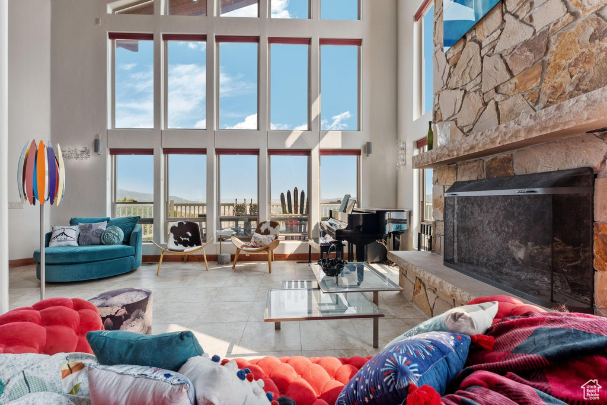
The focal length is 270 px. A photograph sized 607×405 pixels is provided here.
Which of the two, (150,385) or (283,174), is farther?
(283,174)

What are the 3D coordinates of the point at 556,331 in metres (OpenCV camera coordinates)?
(0.70, 0.36, 0.74)

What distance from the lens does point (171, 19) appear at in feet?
17.4

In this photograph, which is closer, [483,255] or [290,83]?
[483,255]

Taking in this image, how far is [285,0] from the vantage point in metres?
5.52

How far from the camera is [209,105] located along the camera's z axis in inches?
213

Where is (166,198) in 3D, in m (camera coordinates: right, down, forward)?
(-2.84, -0.07, 5.49)

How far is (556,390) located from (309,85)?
577 centimetres

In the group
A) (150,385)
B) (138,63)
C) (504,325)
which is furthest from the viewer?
(138,63)

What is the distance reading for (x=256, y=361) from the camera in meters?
1.26

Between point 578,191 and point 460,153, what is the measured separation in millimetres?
876

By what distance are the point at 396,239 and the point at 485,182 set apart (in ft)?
9.78

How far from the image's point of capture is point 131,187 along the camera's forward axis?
5492 millimetres

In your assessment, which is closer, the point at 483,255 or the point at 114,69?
the point at 483,255

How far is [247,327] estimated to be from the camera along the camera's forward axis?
247 centimetres

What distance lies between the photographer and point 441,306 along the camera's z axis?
94.2 inches

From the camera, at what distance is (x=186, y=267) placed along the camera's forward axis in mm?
4859

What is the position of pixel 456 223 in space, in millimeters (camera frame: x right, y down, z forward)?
(1489, 207, 2582)

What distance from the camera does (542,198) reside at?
1.66 meters

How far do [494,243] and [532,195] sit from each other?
1.73 feet

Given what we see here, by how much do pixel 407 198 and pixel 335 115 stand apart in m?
2.28

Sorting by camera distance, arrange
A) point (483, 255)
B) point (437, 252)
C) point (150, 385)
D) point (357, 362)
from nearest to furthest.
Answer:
point (150, 385) < point (357, 362) < point (483, 255) < point (437, 252)

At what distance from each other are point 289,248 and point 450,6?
4.37 m
